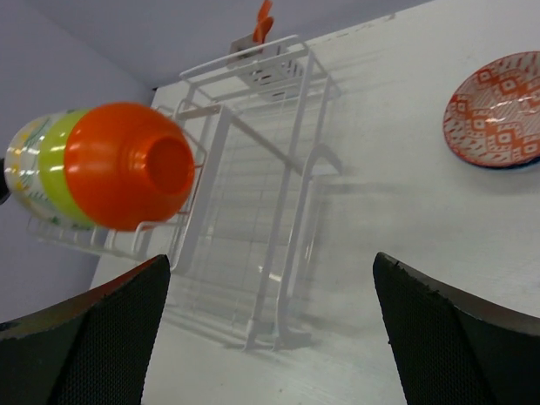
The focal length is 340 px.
Out of point 109,216 and point 490,395, closest to the camera is point 490,395.
Point 142,308 lies at a distance from point 423,333 of about nine centimetres.
The distance from point 109,216 to point 490,395 is twenty-seven centimetres.
The camera is separated from point 260,51 by fifty-two centimetres.
